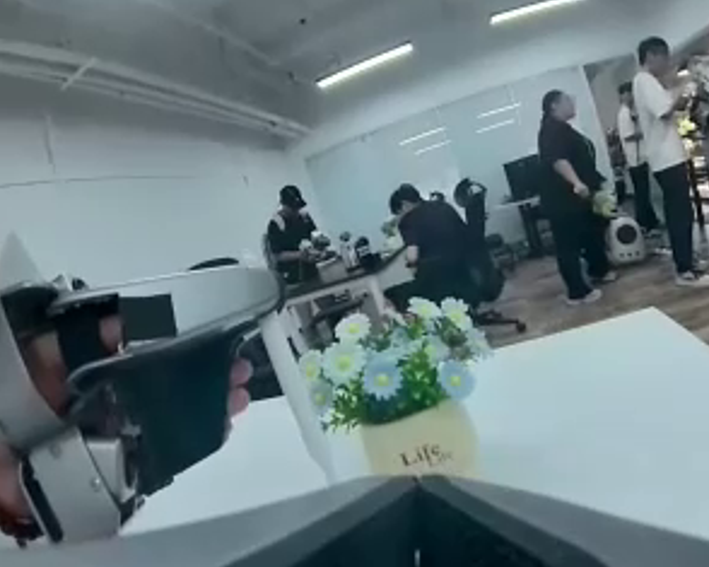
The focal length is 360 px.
Given the point at (x=353, y=452) and the point at (x=420, y=252), the farther one from the lens is the point at (x=420, y=252).
As for the point at (x=529, y=189) and the point at (x=100, y=138), the farther away is the point at (x=529, y=189).
Looking through the camera, the point at (x=420, y=90) is about 4.9 m away.
